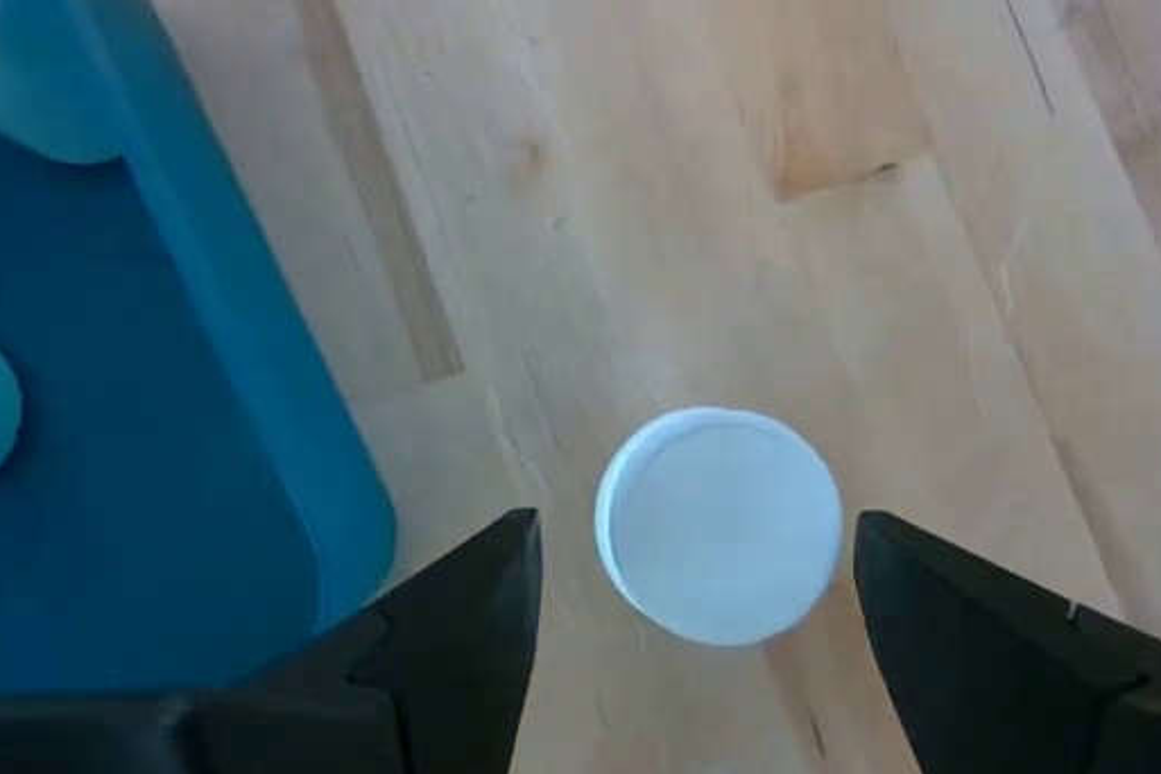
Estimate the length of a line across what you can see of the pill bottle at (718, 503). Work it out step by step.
Actual size ≈ 3.5 cm
Edge pixels: (718, 408), (718, 646)
Size in pixels = 646 - 408 = 238 px
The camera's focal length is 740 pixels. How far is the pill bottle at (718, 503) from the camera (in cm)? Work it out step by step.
Depth = focal length · actual size / size in pixels = 740 · 3.5 / 238 = 10.9 cm
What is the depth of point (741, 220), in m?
0.185
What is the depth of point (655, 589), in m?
0.109
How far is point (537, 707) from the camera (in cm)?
17.4
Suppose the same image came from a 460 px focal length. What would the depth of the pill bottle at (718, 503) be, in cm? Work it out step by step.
Depth = focal length · actual size / size in pixels = 460 · 3.5 / 238 = 6.8 cm
